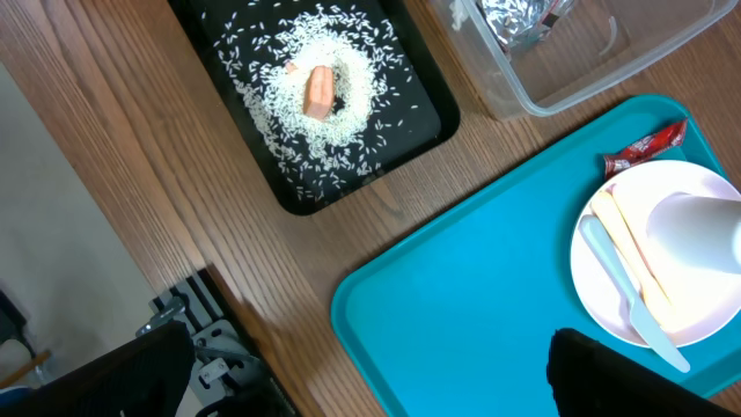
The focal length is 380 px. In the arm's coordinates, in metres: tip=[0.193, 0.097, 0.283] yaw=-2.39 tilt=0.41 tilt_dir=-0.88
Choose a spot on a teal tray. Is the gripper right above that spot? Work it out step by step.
Teal tray: at (452, 311)
Spot straight below the gripper: (363, 230)
Gap right in the image: about 0.092 m
Gap up in the image: about -0.083 m
Image right, in the arm's axes = (cos(yaw), sin(yaw)) = (cos(-2.39), sin(-2.39)) = (-0.731, -0.683)
Image up, in the arm's axes = (-sin(yaw), cos(yaw)) = (0.683, -0.731)
Move = gap right * image right + gap up * image up = 0.092 * (-0.731, -0.683) + (-0.083) * (0.683, -0.731) = (-0.124, -0.002) m
Goal = tip + move = (0.193, 0.097) + (-0.124, -0.002) = (0.069, 0.095) m
Distance to move = sqrt((-0.124)^2 + (-0.002)^2) = 0.124 m
Lined up (within 0.02 m)? 0.124 >= 0.02, so no
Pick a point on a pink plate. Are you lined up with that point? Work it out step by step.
Pink plate: at (703, 290)
Spot straight below the gripper: (363, 230)
Gap right in the image: about 0.345 m
Gap up in the image: about -0.057 m
Image right, in the arm's axes = (cos(yaw), sin(yaw)) = (cos(-2.39), sin(-2.39)) = (-0.731, -0.683)
Image up, in the arm's axes = (-sin(yaw), cos(yaw)) = (0.683, -0.731)
Move = gap right * image right + gap up * image up = 0.345 * (-0.731, -0.683) + (-0.057) * (0.683, -0.731) = (-0.291, -0.194) m
Goal = tip + move = (0.193, 0.097) + (-0.291, -0.194) = (-0.098, -0.097) m
Distance to move = sqrt((-0.291)^2 + (-0.194)^2) = 0.350 m
Lined up (within 0.02 m)? 0.350 >= 0.02, so no
